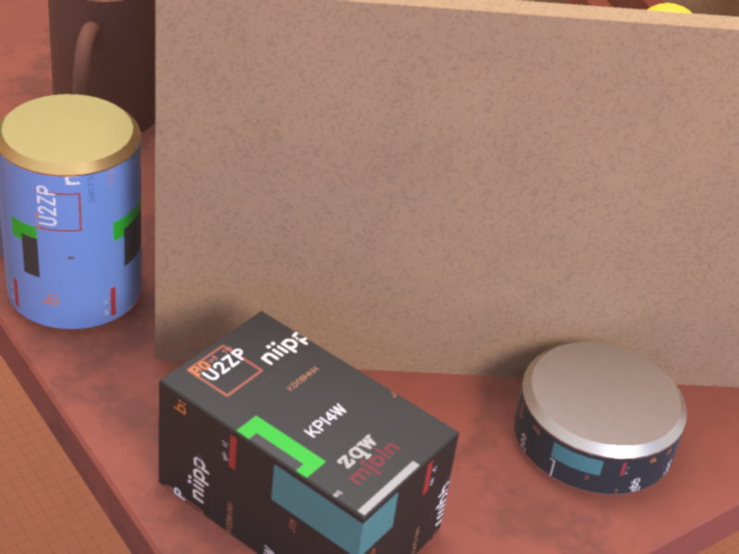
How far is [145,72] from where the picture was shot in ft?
2.82

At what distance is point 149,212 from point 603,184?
0.30 m

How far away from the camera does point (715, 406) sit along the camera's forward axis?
732 millimetres

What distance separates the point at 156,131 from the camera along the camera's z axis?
2.051 feet

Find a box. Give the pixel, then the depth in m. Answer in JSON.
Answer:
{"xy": [300, 448], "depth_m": 0.580}

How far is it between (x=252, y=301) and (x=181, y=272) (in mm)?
41

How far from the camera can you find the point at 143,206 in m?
0.82

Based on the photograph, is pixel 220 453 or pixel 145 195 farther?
pixel 145 195

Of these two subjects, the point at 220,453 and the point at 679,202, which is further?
the point at 679,202

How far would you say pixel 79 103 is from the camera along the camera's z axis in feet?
2.30

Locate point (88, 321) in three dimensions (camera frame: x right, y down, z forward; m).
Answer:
(-0.152, 0.024, 0.720)

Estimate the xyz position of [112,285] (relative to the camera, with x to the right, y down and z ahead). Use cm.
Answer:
(-13.8, 0.5, 71.4)

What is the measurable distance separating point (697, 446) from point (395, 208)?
209 millimetres

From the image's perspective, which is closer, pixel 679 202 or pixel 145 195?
pixel 679 202

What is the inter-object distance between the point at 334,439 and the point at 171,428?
3.25 inches

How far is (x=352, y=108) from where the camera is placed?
622 millimetres

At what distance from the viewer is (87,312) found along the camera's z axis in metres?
0.72

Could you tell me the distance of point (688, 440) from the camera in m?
0.71
